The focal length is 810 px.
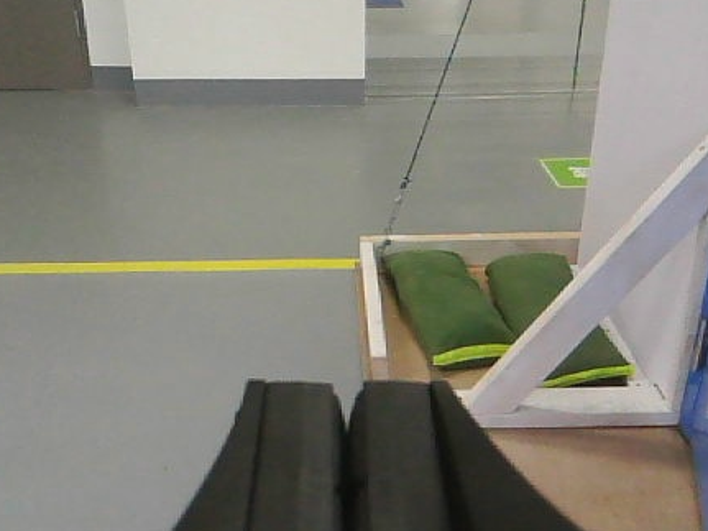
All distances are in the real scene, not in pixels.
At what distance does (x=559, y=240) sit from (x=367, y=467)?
2.02 m

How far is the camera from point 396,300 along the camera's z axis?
1.92 meters

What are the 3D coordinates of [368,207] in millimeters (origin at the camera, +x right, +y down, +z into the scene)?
(46, -176, 2477)

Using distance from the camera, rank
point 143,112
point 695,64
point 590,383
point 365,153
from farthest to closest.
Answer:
1. point 143,112
2. point 365,153
3. point 590,383
4. point 695,64

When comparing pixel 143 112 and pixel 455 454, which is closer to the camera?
pixel 455 454

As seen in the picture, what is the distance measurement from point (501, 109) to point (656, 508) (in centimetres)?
226.4

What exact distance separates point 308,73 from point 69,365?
2.00 m

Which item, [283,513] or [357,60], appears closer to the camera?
[283,513]

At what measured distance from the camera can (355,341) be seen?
180.9 centimetres

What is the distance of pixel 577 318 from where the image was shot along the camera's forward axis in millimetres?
1402

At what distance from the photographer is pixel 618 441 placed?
1477 millimetres

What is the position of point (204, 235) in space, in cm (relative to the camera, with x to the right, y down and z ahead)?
(-42.4, -8.4, 230.4)

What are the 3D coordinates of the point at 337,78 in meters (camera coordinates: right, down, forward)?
(-0.069, -0.796, 3.413)

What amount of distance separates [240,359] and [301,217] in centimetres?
74.7

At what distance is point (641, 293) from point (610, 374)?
17.1 centimetres

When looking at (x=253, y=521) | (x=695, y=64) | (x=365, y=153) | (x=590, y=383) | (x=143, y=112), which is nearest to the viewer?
(x=253, y=521)

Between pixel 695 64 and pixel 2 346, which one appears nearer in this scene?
pixel 695 64

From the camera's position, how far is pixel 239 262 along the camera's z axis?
2.15m

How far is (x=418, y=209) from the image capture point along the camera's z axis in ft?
8.14

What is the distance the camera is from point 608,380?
1612 mm

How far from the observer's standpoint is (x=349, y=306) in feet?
6.36

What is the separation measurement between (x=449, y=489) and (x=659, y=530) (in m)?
1.34

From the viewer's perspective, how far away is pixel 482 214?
96.02 inches
